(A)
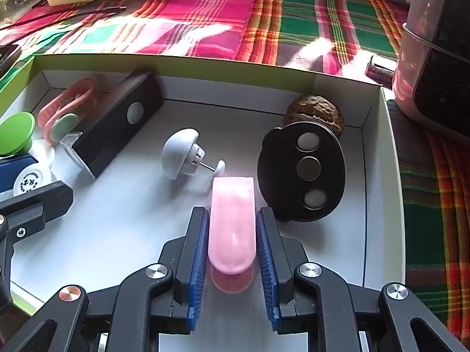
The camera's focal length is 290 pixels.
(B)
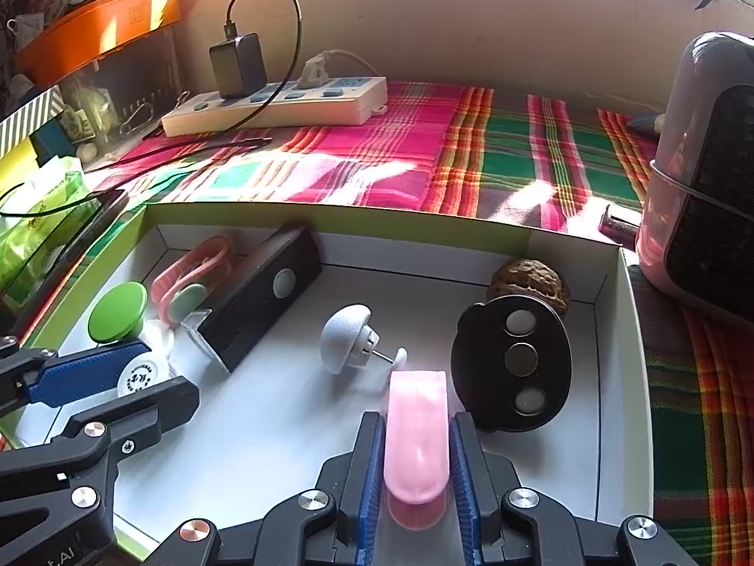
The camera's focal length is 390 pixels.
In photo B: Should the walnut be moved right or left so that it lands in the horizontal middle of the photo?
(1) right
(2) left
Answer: (2) left
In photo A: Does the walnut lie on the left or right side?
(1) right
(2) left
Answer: (1) right
